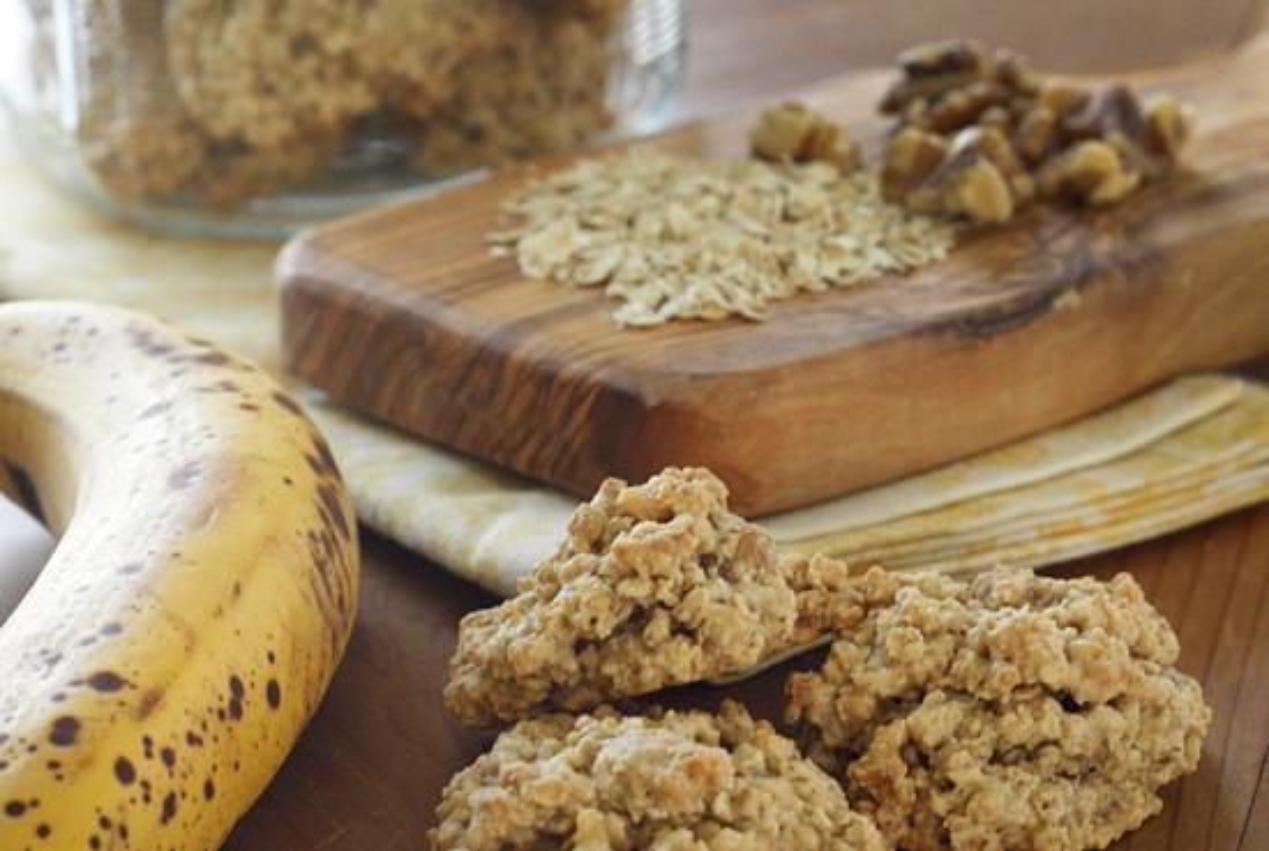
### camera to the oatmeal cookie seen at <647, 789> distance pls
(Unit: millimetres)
The camera is 418 mm from the oatmeal cookie seen at <647, 789>.

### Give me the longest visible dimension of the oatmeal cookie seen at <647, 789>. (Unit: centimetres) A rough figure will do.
6 cm.

